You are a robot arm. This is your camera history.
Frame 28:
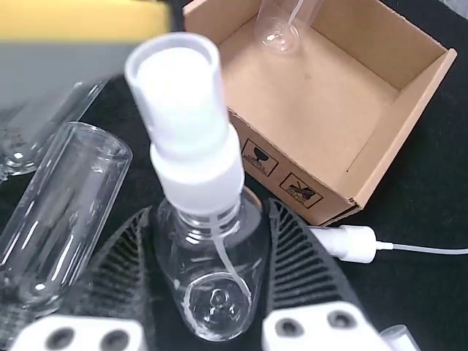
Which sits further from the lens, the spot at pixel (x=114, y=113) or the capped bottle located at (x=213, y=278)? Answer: The spot at pixel (x=114, y=113)
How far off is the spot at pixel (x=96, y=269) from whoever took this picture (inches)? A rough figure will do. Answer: Approx. 4 in
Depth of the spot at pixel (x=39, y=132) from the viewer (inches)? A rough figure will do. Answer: Approx. 8 in
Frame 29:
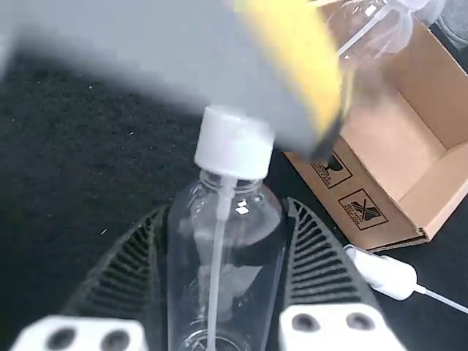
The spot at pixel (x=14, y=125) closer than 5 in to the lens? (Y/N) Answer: N
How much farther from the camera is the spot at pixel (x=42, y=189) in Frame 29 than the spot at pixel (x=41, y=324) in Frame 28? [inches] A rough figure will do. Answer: 4 in
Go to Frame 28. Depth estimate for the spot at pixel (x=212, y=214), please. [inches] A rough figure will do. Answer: Approx. 4 in
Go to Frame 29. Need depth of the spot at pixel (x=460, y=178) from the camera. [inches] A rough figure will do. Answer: Approx. 8 in
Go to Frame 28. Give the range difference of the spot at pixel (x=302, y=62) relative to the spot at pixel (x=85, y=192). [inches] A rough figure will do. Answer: Approx. 4 in
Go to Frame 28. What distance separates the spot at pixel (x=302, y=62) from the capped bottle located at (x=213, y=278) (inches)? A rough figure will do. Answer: Approx. 8 in
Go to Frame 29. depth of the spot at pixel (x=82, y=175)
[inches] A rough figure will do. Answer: Approx. 7 in
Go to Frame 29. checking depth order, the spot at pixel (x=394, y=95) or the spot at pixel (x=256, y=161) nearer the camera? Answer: The spot at pixel (x=256, y=161)
